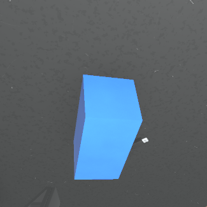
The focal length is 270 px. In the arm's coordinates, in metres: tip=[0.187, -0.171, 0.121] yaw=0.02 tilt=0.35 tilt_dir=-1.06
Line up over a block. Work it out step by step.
Block: at (105, 127)
Going straight down, the gripper lands at: (122, 6)
Error right in the picture ≈ -0.030 m
Error up in the picture ≈ -0.083 m
Picture right, in the arm's axes = (cos(yaw), sin(yaw)) = (cos(0.02), sin(0.02)) = (1.000, 0.020)
Picture up, in the arm's axes = (-sin(yaw), cos(yaw)) = (-0.020, 1.000)
Move = error right · picture right + error up · picture up = -0.030 · (1.000, 0.020) + (-0.083) · (-0.020, 1.000) = (-0.028, -0.084) m
New position = tip + move = (0.187, -0.171) + (-0.028, -0.084) = (0.159, -0.255) m
Distance to move = √((-0.028)² + (-0.084)²) = 0.089 m
Already lined up (within 0.02 m)? 0.089 ≥ 0.02, so no
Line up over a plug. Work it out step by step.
Plug: at (139, 142)
Going straight down, the gripper lands at: (122, 6)
Error right in the picture ≈ 0.008 m
Error up in the picture ≈ -0.189 m
Picture right, in the arm's axes = (cos(yaw), sin(yaw)) = (cos(0.02), sin(0.02)) = (1.000, 0.020)
Picture up, in the arm's axes = (-sin(yaw), cos(yaw)) = (-0.020, 1.000)
Move = error right · picture right + error up · picture up = 0.008 · (1.000, 0.020) + (-0.189) · (-0.020, 1.000) = (0.012, -0.189) m
New position = tip + move = (0.187, -0.171) + (0.012, -0.189) = (0.199, -0.360) m
Distance to move = √(0.012² + (-0.189)²) = 0.189 m
Already lined up (within 0.02 m)? 0.189 ≥ 0.02, so no
